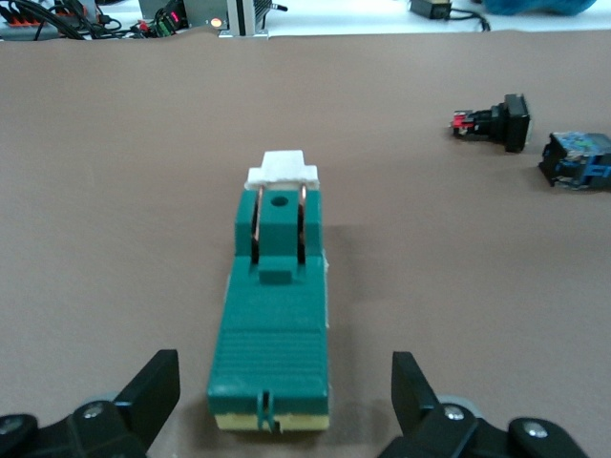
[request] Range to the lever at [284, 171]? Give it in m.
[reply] about 0.200 m
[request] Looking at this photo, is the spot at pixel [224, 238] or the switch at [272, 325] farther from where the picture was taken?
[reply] the spot at pixel [224, 238]
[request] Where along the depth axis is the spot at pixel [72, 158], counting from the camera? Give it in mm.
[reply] about 313 mm
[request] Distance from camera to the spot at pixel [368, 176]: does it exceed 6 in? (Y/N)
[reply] Y
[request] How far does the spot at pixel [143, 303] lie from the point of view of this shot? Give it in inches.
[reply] about 7.7 in
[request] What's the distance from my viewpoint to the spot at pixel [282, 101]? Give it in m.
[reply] about 0.403 m
